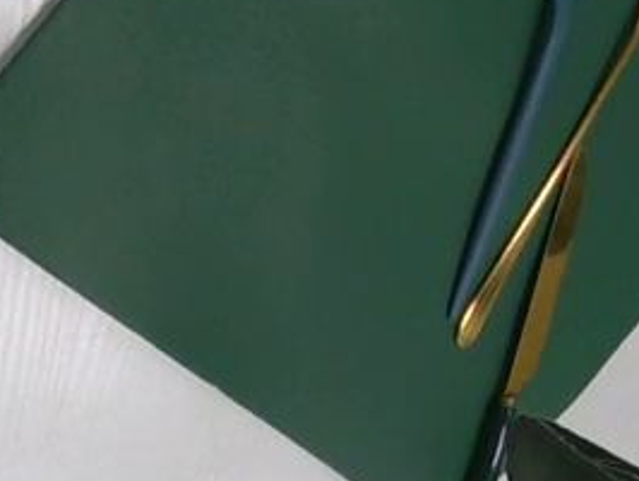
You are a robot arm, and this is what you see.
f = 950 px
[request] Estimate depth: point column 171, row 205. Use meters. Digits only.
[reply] 0.321
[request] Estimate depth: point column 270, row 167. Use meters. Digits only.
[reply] 0.334
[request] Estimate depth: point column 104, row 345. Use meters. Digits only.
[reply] 0.328
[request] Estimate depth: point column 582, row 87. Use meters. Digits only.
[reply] 0.386
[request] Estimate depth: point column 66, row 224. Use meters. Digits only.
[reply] 0.306
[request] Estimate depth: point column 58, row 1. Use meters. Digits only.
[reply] 0.283
